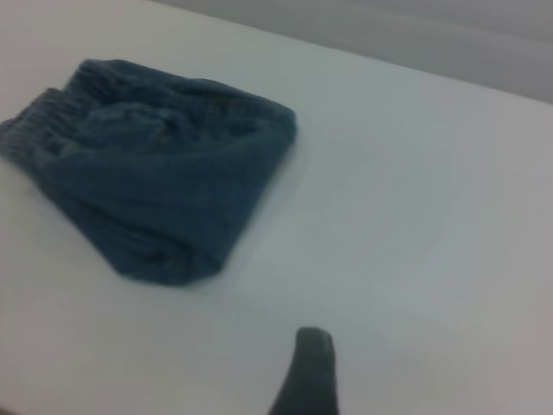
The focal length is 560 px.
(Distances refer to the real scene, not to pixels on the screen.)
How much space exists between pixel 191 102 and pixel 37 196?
0.628 feet

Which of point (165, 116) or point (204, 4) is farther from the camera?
point (204, 4)

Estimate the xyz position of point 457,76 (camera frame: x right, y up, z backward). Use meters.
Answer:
(0.260, 0.188, -0.826)

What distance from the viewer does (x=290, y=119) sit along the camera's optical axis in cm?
63.8

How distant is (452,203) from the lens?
595 mm

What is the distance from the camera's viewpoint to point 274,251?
0.55 m

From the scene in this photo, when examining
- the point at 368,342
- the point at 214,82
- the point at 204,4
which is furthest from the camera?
the point at 204,4

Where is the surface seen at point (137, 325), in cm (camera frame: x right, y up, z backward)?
(-12.0, -10.2, -48.8)

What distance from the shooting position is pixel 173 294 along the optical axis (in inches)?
20.04

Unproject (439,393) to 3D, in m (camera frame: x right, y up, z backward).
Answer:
(0.132, -0.151, -0.465)

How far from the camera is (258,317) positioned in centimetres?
49.8

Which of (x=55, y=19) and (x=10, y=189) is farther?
(x=55, y=19)

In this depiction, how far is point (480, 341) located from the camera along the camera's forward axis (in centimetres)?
49.4

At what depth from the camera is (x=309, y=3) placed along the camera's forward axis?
0.82m

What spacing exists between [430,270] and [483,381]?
0.362ft

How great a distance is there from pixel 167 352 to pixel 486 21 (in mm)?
593

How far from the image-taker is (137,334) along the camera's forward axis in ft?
1.58

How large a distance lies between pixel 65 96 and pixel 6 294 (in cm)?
23.4

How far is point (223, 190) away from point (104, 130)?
0.15 meters

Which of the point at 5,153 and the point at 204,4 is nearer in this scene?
the point at 5,153

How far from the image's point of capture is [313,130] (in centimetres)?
65.8

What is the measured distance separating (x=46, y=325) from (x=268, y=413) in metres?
0.20

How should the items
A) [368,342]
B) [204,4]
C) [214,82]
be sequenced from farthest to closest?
1. [204,4]
2. [214,82]
3. [368,342]
